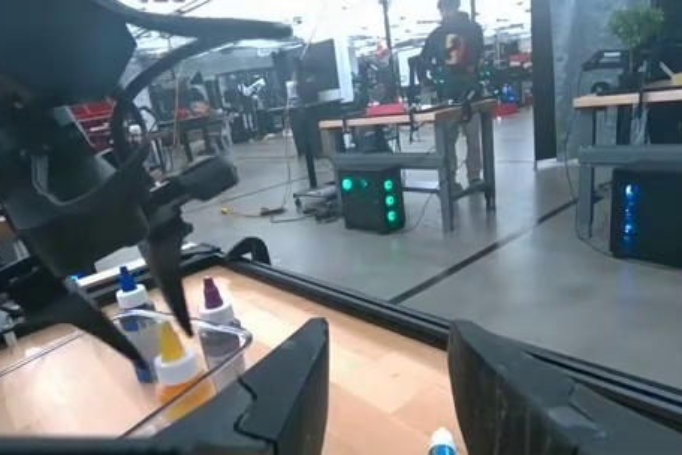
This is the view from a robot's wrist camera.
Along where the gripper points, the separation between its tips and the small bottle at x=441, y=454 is 0.154 m.
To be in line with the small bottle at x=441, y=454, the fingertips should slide 0.056 m right.
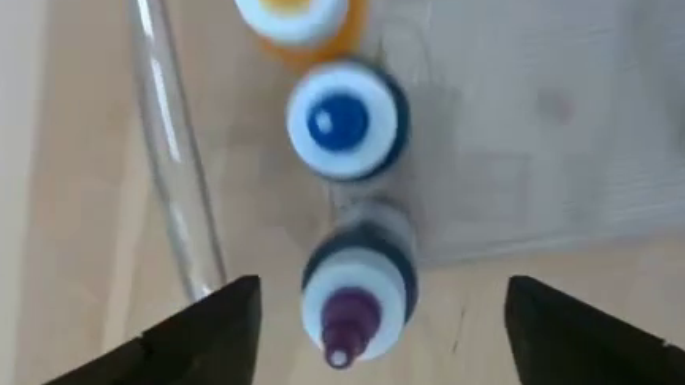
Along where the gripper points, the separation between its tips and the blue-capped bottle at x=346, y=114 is 0.028 m.
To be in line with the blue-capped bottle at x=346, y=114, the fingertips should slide 0.009 m left.
